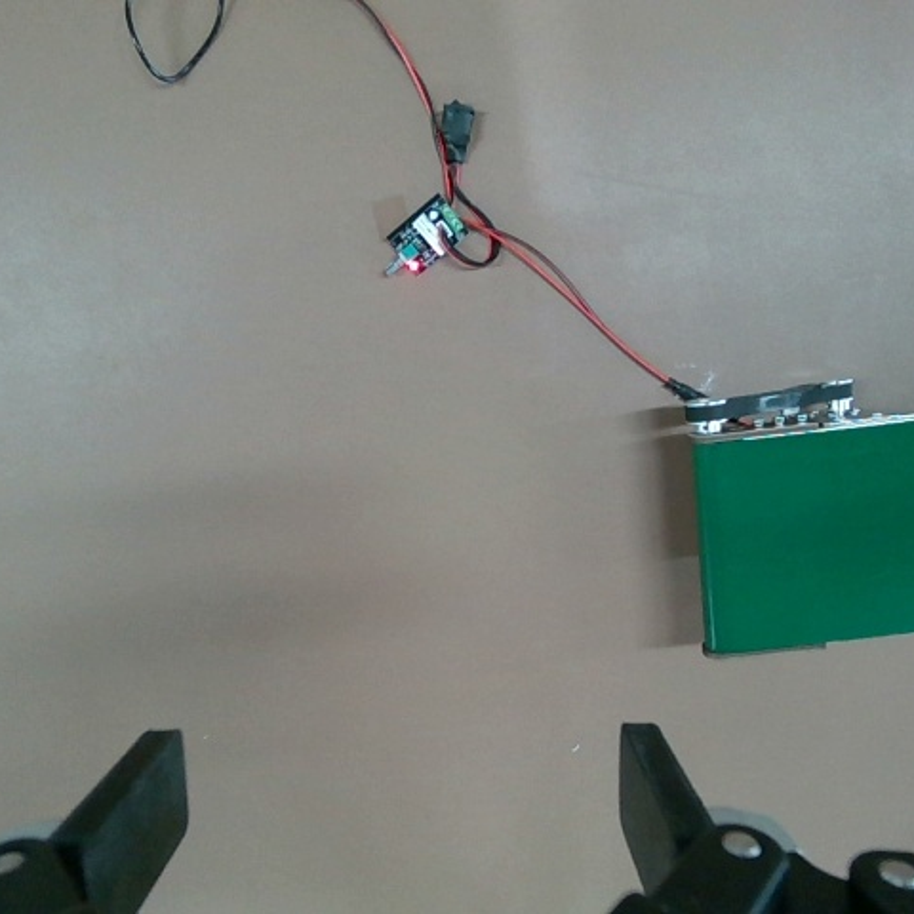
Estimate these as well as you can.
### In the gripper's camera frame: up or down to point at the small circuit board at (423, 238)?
up

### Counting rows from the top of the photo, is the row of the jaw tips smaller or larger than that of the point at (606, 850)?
smaller

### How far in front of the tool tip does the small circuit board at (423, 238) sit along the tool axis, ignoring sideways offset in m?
0.375 metres

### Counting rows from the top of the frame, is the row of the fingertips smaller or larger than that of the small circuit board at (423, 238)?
larger

